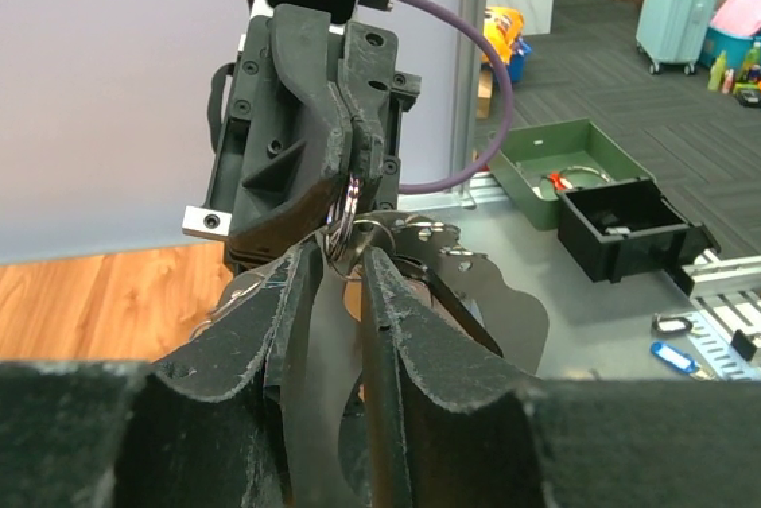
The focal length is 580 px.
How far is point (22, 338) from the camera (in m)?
0.73
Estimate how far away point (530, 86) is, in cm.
334.4
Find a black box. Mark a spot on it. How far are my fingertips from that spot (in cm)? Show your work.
Where the fingertips would meet: at (333, 258), depth ~ 14.9 cm
Black box: at (628, 237), depth ~ 72.3 cm
Forward = object depth - fingertip depth = 72.3 - 14.9 = 57.4 cm
Right of the fingertips ~ 36.2 cm
Down from the fingertips ~ 4.2 cm
Straight-line distance = sqrt(forward**2 + right**2 + down**2) = sqrt(57.4**2 + 36.2**2 + 4.2**2) = 68.0 cm
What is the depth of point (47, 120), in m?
0.81
